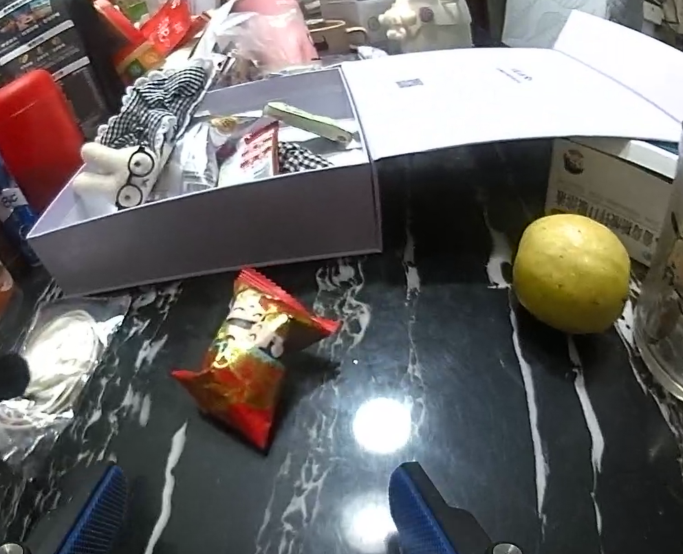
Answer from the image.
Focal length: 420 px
Check whether the red snack packet located at <250, 357> lies at a greater depth than the box lid located at <508, 89>.
Answer:
no
distance camera the lemon located at <571, 274>
Round it.
Answer:
16 cm
Checking: how far is pixel <46, 368> from my camera right now? Round it.
Answer:
19 cm
how far away is pixel <244, 228> from the camera in this shot
Round it.
Answer:
23 cm
Tell me the distance from the viewpoint to pixel <49, 357>. Round it.
Answer:
19 cm
is pixel <411, 75> closer than 10 cm to the camera
Answer:
no
I need to know: is pixel <523, 247> nearer the camera than pixel <410, 177> is?
Answer:
yes
